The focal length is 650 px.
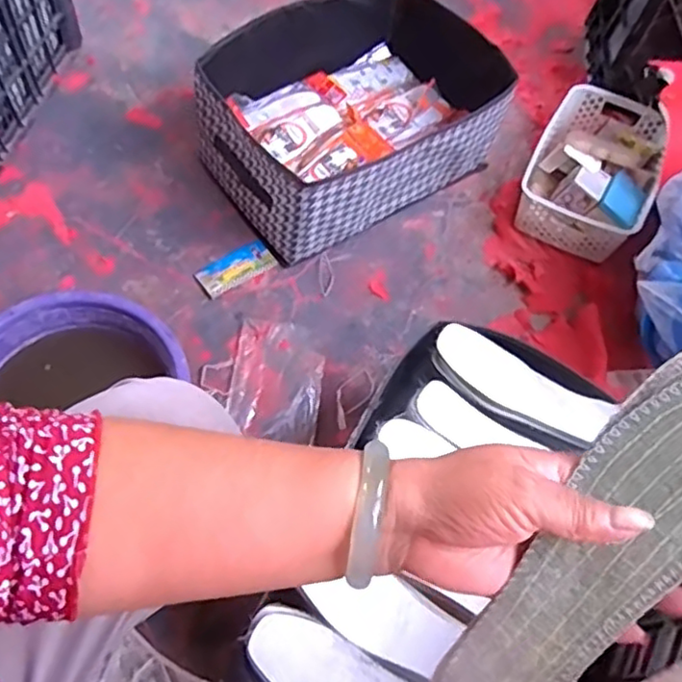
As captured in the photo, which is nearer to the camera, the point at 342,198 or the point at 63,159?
the point at 342,198

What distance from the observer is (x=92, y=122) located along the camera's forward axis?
114.4 centimetres

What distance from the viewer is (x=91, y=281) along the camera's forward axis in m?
0.982

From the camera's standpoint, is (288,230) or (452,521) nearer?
(452,521)

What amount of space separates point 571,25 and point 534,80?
0.224 m

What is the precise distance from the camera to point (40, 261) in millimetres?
992

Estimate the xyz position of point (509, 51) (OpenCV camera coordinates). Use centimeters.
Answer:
(32.9, -56.9, 132.1)

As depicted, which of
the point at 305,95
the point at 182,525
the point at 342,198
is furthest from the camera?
the point at 305,95

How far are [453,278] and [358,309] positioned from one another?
17.5 cm

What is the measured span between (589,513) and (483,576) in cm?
6.1

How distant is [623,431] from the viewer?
1.029ft

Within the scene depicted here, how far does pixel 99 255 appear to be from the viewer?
1.011 m

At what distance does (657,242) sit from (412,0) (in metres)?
0.576

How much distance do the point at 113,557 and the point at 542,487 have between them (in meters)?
0.202

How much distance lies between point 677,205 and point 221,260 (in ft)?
2.093

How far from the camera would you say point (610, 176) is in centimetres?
107.1

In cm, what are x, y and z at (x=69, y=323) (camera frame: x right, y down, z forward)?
(-36.6, -2.3, 85.5)

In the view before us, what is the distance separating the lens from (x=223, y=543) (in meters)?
0.298

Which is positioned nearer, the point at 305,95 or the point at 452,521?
the point at 452,521

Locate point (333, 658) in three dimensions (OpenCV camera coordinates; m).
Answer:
(-0.008, 0.294, 0.583)

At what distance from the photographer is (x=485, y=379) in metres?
0.772

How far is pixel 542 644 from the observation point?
314 millimetres

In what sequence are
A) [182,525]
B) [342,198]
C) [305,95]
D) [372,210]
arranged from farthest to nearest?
[305,95] > [372,210] > [342,198] > [182,525]
